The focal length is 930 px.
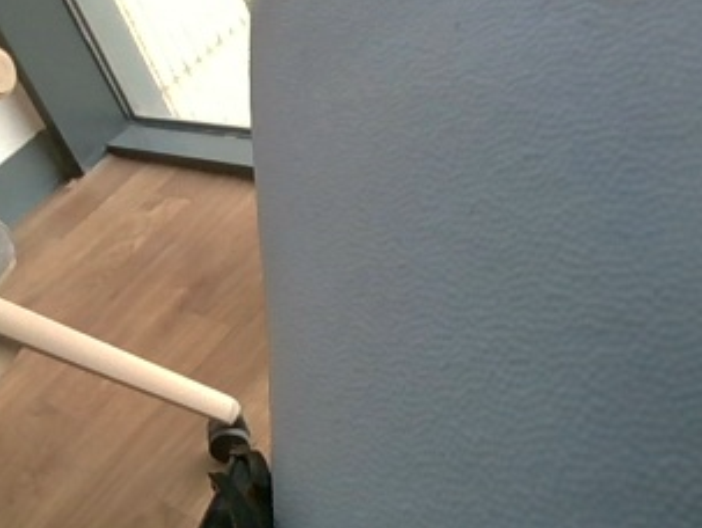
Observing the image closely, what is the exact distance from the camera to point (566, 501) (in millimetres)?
64

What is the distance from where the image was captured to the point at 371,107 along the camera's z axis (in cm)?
7.7

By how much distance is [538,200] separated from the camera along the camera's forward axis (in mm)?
67

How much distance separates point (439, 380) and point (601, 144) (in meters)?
0.02

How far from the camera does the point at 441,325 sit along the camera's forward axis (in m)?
0.07

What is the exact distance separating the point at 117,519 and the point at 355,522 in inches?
40.38

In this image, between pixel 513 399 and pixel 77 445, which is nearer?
pixel 513 399

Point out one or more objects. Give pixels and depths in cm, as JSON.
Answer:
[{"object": "blue slide", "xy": [619, 225], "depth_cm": 6.5}]

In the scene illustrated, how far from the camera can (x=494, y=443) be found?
0.07 m

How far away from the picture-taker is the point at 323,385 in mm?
80

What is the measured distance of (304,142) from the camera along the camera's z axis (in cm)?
8.4

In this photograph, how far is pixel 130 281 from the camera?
54.22 inches

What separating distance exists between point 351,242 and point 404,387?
0.01 metres

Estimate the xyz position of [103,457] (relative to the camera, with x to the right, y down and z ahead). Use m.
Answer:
(-0.309, 0.243, 1.122)

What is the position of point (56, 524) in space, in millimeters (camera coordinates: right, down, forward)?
(-347, 310, 1050)

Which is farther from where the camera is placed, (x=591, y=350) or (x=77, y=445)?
(x=77, y=445)
